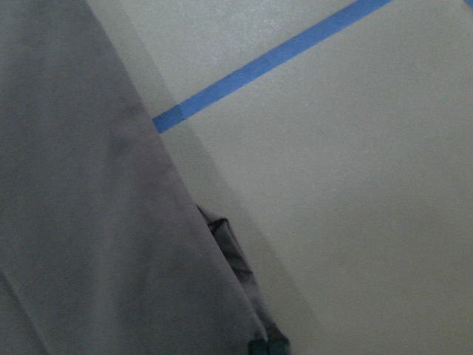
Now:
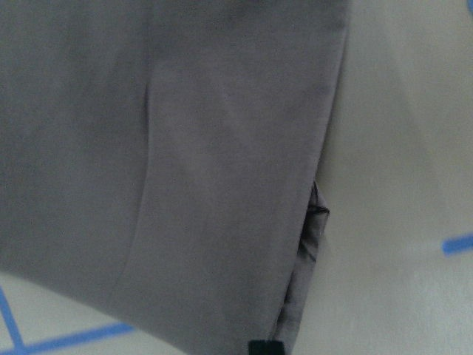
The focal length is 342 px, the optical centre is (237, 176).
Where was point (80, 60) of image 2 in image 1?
out of view
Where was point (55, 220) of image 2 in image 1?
out of view
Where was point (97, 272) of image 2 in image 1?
out of view
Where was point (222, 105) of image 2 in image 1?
out of view
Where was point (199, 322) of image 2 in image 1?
out of view
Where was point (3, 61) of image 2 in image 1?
out of view
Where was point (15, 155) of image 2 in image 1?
out of view
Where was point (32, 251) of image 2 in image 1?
out of view
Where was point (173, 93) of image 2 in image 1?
out of view
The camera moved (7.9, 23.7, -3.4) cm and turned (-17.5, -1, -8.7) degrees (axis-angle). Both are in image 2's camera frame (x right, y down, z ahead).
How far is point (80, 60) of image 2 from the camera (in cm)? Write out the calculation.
Match in image 1: out of view, so can't triangulate
Depth by eye ≈ 24.7 cm
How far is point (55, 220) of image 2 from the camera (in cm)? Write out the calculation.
Match in image 1: out of view, so can't triangulate
Depth by eye ≈ 25.0 cm
